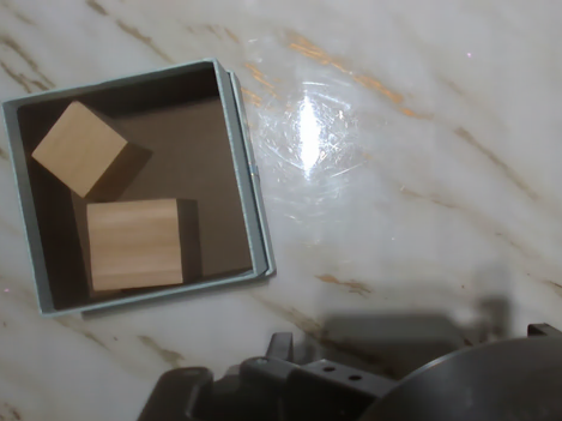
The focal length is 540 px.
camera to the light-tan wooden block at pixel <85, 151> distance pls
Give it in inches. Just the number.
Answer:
14.7
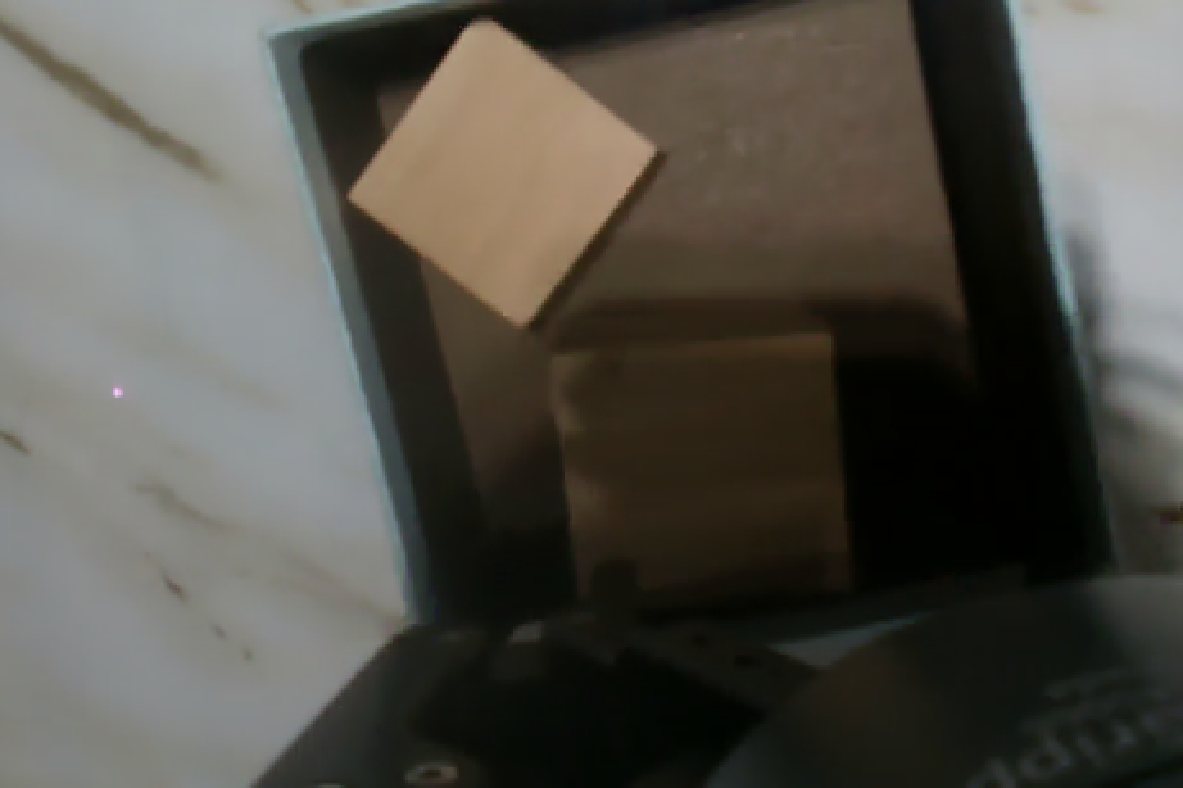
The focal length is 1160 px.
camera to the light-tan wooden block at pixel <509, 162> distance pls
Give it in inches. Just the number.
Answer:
9.8
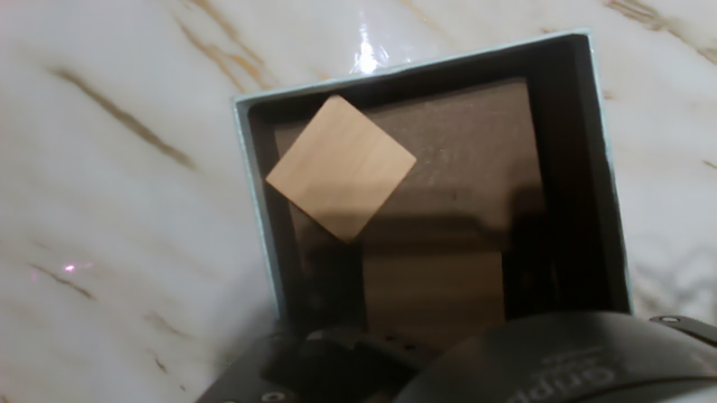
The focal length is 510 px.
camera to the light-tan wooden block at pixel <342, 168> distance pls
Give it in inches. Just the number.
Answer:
8.8
